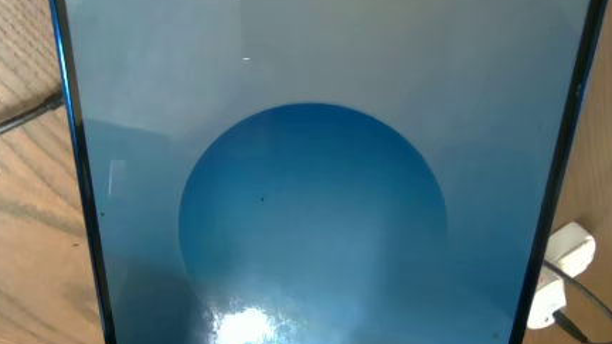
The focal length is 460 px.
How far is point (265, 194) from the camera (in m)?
0.07
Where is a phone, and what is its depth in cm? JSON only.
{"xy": [323, 121], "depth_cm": 7.1}
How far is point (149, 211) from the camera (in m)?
0.08
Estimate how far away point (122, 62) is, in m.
0.07
